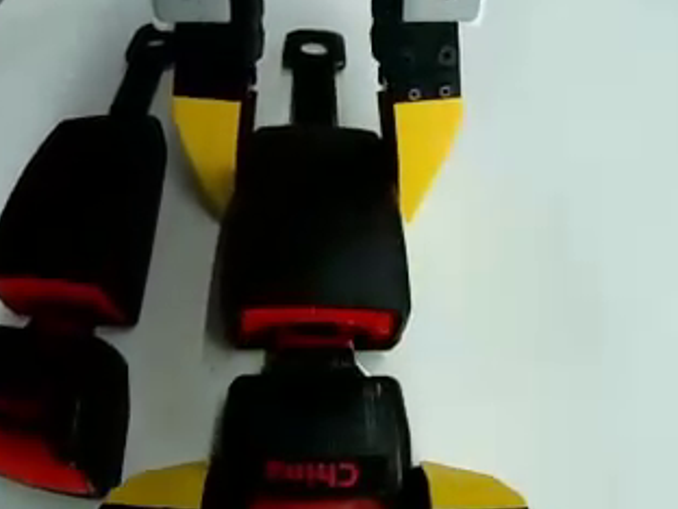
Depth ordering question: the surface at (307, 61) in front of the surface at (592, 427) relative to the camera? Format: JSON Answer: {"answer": false}
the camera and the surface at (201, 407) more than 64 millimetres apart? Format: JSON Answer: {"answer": true}
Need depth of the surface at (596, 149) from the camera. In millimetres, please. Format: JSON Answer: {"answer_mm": 210}
